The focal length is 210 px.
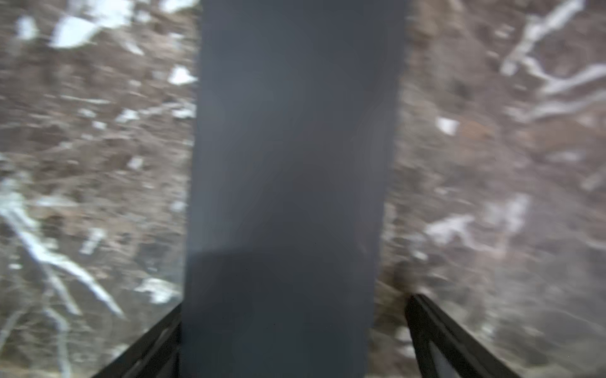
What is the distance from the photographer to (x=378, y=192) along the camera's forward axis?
0.09 m

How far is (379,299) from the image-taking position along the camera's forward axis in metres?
0.10

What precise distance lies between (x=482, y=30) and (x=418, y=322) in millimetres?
114

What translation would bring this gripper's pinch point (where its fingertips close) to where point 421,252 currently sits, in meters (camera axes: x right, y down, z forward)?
(0.054, -0.024, 0.001)

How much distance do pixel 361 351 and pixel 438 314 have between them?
41 millimetres

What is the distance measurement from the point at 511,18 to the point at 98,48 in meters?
0.18

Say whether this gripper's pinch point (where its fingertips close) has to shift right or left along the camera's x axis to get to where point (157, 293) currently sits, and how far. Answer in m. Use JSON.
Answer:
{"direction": "left", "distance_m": 0.070}

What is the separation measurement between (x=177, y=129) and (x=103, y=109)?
0.117 ft

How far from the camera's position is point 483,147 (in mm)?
91

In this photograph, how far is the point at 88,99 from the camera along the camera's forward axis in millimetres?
97

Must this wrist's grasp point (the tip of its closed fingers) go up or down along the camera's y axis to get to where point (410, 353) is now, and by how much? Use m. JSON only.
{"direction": "down", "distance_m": 0.022}

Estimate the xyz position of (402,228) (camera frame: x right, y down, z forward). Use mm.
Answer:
(46, 16, 95)

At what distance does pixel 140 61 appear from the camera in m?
0.09

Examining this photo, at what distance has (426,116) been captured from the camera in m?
0.09

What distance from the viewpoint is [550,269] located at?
0.09m

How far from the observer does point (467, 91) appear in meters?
0.09

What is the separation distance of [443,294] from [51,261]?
18.9cm

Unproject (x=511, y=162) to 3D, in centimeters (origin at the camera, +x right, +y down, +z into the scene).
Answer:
(9.0, -1.1, 9.1)

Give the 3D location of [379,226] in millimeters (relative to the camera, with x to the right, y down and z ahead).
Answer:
(36, 15, 95)

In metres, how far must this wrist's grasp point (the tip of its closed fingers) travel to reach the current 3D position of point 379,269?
0.04

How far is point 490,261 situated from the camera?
9.5cm
